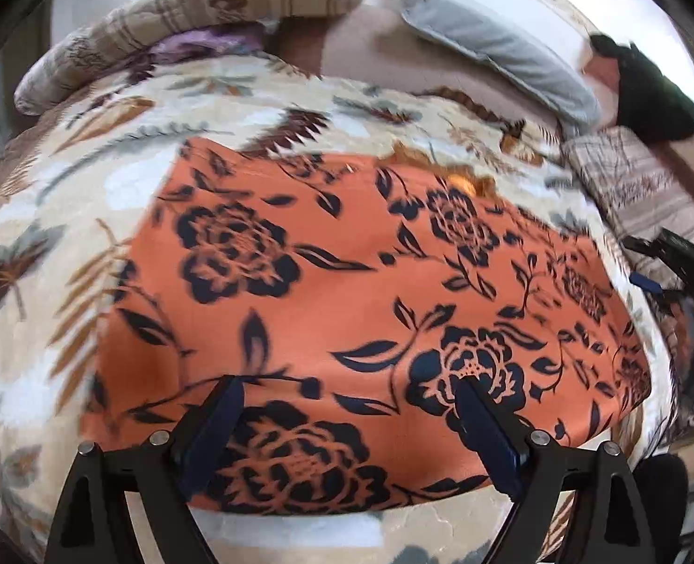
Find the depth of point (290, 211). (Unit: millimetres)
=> 186 mm
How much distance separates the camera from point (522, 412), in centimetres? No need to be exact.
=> 13 cm
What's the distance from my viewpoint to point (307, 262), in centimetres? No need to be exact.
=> 16 cm
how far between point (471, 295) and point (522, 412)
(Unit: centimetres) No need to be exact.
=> 8 cm
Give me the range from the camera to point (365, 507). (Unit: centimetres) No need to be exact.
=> 9 cm
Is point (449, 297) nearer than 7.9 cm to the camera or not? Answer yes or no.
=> No
